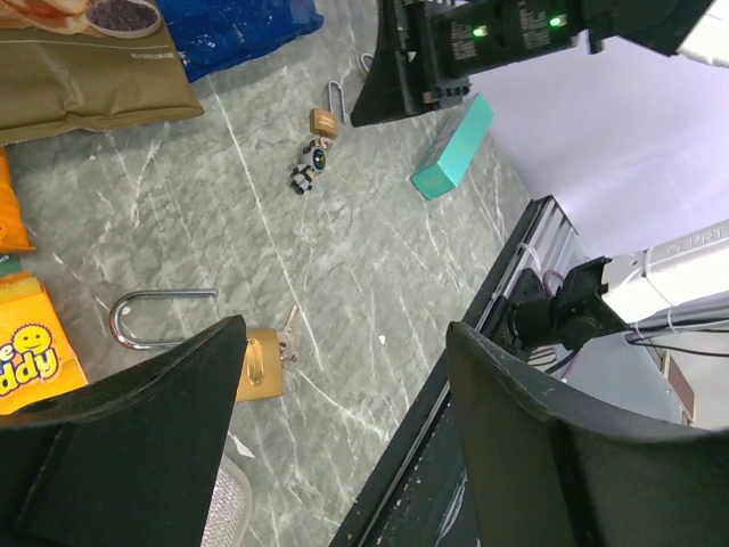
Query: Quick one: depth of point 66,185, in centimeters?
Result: About 32.3cm.
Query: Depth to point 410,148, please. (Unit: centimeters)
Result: About 58.0cm.
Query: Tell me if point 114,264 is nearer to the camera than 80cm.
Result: Yes.
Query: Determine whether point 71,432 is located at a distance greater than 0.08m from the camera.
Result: No.
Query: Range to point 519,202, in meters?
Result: About 0.719m.
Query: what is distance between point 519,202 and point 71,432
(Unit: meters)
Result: About 0.734m.
